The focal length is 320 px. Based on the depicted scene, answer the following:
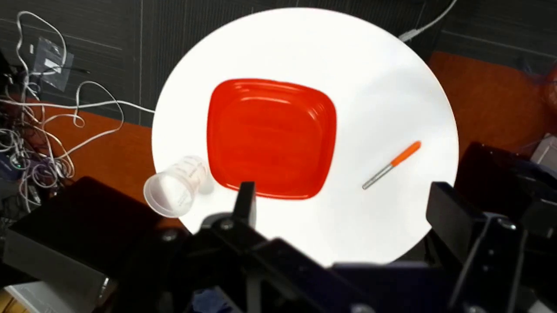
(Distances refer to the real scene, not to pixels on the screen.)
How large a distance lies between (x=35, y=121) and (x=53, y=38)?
0.451 m

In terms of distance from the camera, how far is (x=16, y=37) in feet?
4.655

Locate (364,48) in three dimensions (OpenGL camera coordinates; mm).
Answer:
(138, 180, -526)

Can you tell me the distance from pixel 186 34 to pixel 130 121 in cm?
51.6

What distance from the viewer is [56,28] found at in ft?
4.527

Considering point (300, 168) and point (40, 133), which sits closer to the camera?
point (300, 168)

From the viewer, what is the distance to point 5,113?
5.204 ft

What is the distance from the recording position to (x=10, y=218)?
1918 millimetres

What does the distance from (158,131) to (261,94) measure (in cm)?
22.9

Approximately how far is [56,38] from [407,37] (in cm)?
147.5

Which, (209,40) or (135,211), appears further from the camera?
(135,211)

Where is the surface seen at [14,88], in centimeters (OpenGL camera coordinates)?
(-127.2, 32.9, -152.7)

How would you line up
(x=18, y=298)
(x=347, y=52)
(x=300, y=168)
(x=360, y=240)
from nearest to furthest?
(x=347, y=52) < (x=300, y=168) < (x=360, y=240) < (x=18, y=298)

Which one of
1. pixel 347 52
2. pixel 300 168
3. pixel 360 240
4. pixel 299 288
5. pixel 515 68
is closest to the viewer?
pixel 299 288

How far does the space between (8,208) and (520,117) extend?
2716 millimetres

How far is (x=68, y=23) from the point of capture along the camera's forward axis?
1366mm

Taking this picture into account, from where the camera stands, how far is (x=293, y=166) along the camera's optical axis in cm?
61.1

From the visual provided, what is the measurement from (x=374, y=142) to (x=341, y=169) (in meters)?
0.081

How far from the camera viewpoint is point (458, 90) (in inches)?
52.57

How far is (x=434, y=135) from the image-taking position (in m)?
0.571

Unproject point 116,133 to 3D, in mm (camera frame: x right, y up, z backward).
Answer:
(-806, 118, -1566)

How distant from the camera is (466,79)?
1.316m

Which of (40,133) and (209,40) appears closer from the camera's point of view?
(209,40)
